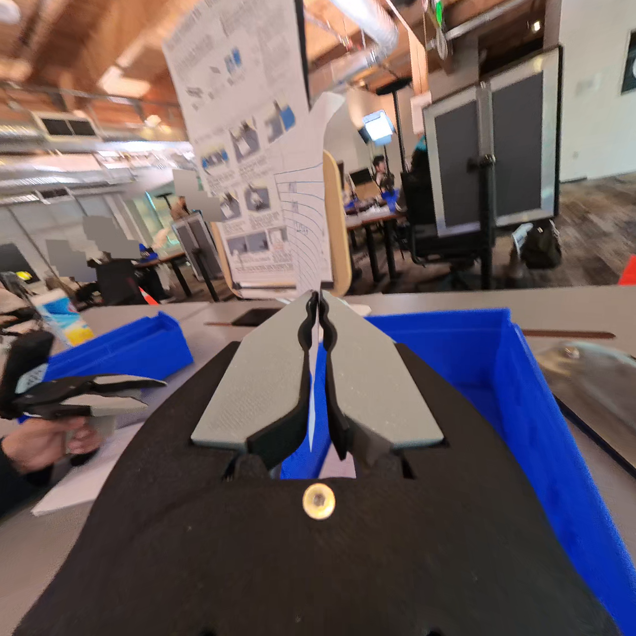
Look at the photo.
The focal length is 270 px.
How far back from the lens is the loose lined sheet @ (x=306, y=220)?
a) 0.29 m
b) 0.17 m
c) 0.51 m
d) 0.10 m
b
How far back from the lens is pixel (x=533, y=184)?
a) 0.94 m
b) 0.59 m
c) 0.37 m
d) 0.23 m
b
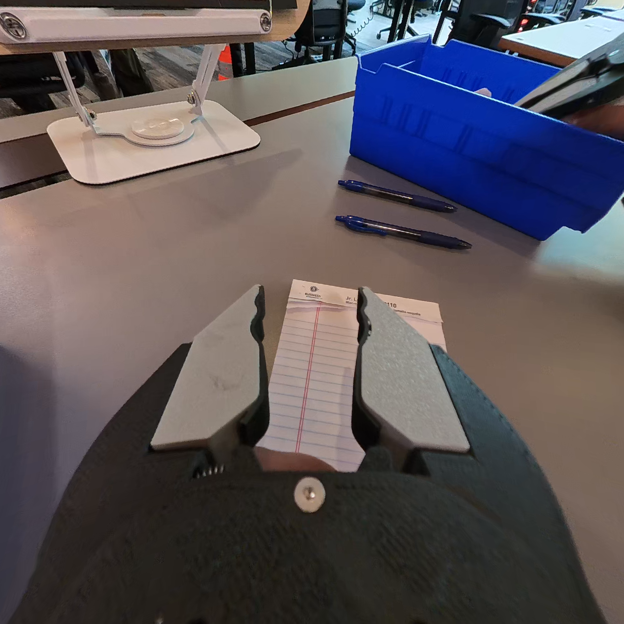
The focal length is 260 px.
How far back from the lens is the white lined notepad @ (x=314, y=371)?
a) 0.18 m
b) 0.28 m
a
How far back from the lens is the blue bin @ (x=473, y=158)?
a) 0.11 m
b) 0.07 m
c) 0.17 m
d) 0.28 m
d
